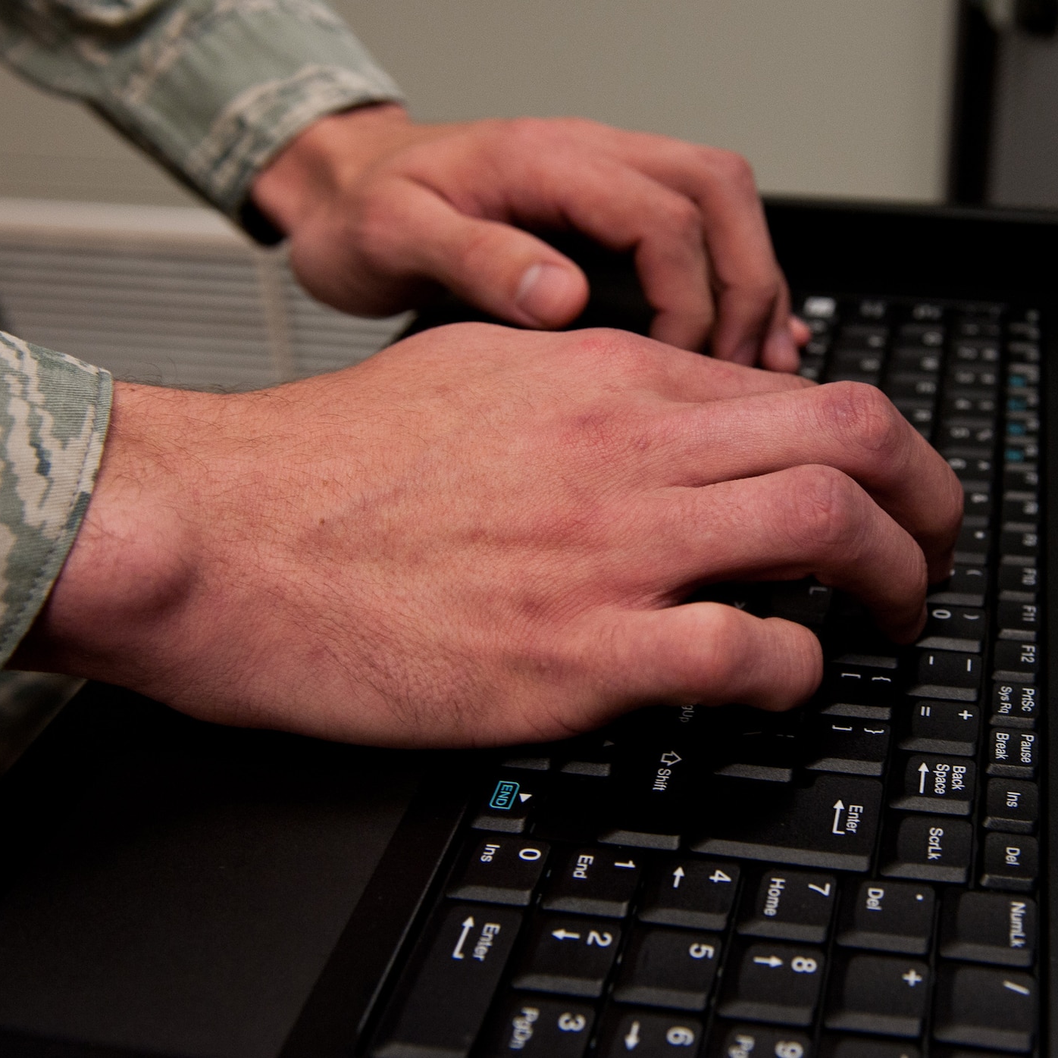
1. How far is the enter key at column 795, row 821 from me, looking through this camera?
29.0 cm
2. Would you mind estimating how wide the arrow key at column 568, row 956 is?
1.4 cm
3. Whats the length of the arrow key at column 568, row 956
2.0 cm
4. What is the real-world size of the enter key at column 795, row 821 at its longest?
3.3 cm
